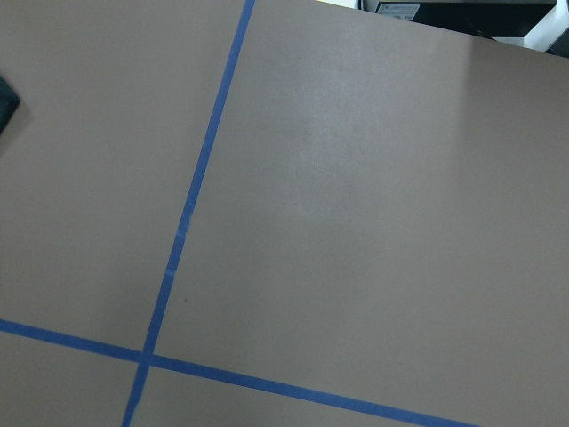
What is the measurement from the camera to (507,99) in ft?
1.449

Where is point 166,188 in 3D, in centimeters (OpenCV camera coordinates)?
(-11.7, -2.4, 40.3)

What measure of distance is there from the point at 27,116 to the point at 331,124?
308mm

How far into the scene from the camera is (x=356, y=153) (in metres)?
0.420

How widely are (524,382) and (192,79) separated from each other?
438 millimetres

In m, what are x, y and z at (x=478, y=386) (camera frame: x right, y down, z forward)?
(0.178, 0.161, 0.378)

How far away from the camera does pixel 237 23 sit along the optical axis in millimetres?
445

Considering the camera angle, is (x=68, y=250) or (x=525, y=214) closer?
(x=68, y=250)

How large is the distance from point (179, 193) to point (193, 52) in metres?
0.154

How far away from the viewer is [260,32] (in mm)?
444

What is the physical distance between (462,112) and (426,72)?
5.8cm

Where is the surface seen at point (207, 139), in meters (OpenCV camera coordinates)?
(-0.079, -0.074, 0.416)

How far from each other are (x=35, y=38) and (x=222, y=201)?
0.267 metres

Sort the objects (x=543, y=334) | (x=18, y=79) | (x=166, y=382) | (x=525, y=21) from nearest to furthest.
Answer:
(x=166, y=382), (x=543, y=334), (x=18, y=79), (x=525, y=21)

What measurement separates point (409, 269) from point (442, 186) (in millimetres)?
93

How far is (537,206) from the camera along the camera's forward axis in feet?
1.371

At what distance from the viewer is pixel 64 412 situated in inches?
14.02

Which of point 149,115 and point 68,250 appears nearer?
point 68,250

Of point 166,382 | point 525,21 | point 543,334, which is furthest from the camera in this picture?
point 525,21

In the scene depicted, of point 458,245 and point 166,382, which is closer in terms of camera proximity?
point 166,382

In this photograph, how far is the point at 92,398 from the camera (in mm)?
360

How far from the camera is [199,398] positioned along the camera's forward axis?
0.364 m

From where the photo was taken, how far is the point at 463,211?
1.355ft
